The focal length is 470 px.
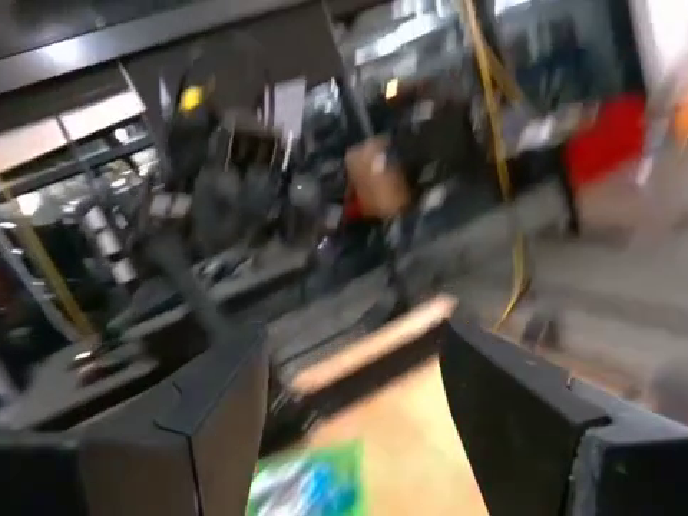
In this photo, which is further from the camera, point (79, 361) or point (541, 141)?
point (541, 141)

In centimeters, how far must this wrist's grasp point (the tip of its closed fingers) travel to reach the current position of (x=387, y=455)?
52.5

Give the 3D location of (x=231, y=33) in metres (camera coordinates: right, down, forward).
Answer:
(-0.824, -1.637, 3.328)

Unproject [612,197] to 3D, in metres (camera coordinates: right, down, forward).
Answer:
(2.149, -0.490, 3.837)

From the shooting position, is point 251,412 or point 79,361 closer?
point 251,412

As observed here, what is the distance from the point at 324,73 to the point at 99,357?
9.838 ft

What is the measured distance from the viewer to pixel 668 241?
9.213 feet

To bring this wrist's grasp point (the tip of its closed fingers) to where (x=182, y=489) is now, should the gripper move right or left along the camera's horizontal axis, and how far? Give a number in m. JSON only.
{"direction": "left", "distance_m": 0.024}

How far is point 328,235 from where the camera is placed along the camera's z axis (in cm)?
44.4

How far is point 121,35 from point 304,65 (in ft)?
4.289

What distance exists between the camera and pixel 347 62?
366.8 cm

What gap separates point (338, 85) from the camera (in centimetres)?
365.9

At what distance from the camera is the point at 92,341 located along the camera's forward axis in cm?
139.9

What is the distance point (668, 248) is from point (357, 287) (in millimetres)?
2106

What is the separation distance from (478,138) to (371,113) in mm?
1477

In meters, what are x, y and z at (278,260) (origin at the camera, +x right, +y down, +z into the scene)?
(-0.172, 0.005, 1.205)

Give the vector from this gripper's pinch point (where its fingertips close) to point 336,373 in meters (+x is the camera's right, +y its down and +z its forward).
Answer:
(-0.019, 0.185, 0.711)

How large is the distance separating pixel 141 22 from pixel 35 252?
179.0 centimetres

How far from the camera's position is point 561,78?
14.878 ft

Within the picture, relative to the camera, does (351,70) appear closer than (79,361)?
No

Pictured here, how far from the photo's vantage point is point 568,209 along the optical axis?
11.079 ft

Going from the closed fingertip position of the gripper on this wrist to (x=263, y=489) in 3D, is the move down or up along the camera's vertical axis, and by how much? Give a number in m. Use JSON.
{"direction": "down", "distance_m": 0.240}

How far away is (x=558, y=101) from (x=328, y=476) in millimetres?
4888

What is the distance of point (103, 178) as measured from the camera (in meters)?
3.268

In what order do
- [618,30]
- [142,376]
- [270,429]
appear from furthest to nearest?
[618,30], [142,376], [270,429]

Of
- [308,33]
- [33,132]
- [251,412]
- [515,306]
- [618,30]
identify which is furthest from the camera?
[618,30]

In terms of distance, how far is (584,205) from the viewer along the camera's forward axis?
3.920m
